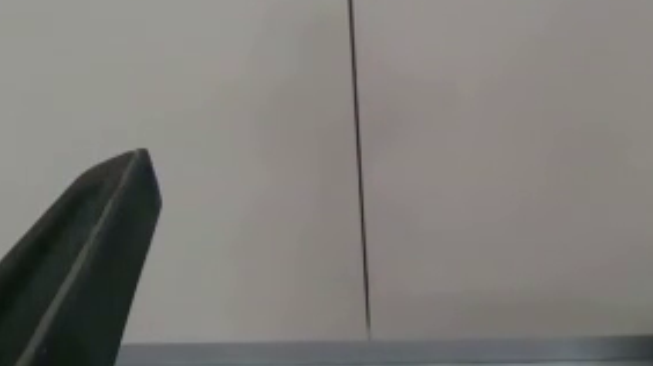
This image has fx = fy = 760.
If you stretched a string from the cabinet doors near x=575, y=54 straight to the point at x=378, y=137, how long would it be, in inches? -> 6.4in
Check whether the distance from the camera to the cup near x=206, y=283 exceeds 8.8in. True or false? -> not in frame
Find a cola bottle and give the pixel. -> not in view
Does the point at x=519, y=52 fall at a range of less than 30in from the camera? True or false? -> true
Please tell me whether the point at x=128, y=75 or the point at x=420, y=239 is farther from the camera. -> the point at x=420, y=239
